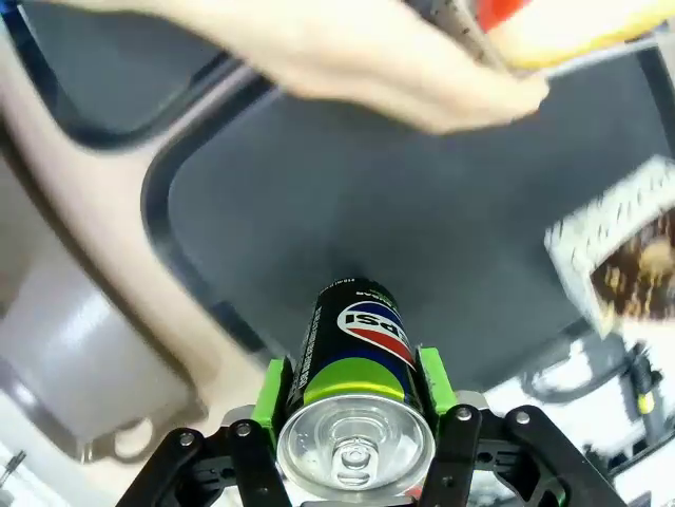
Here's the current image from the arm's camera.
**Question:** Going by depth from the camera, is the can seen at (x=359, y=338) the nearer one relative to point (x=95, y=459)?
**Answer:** Yes

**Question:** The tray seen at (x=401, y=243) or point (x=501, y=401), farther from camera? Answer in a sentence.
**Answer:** Between the tray seen at (x=401, y=243) and point (x=501, y=401), the one lying at greater depth is point (x=501, y=401).

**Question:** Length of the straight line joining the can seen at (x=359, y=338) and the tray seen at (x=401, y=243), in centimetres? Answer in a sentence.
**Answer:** The can seen at (x=359, y=338) and the tray seen at (x=401, y=243) sit about 9.0 centimetres from each other.

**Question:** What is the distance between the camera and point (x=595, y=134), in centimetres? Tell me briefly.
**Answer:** From the lens, point (x=595, y=134) is about 18.5 centimetres away.

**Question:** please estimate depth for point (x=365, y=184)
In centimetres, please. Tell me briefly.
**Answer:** The camera is separated from point (x=365, y=184) by 21.1 centimetres.

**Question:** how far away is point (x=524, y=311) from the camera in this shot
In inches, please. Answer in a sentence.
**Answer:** Relative to the camera, point (x=524, y=311) sits at a depth of 9.4 inches.

